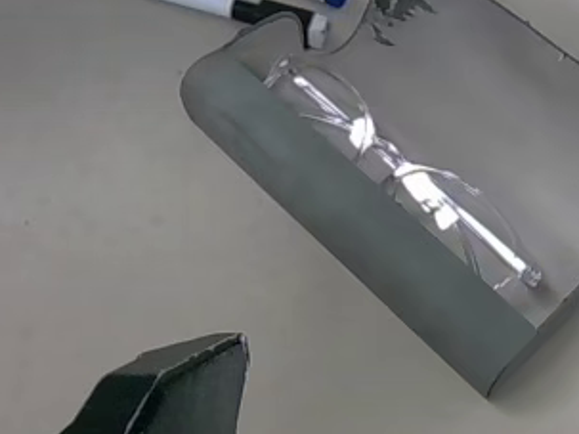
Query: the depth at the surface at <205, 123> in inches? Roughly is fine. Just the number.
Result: 11
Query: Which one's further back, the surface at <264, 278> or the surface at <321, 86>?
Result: surface at <321, 86>
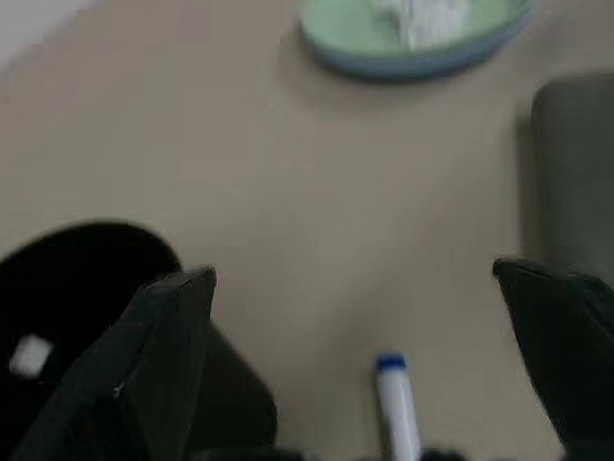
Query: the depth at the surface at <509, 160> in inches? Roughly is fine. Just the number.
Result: 9
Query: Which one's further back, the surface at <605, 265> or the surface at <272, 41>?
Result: surface at <272, 41>
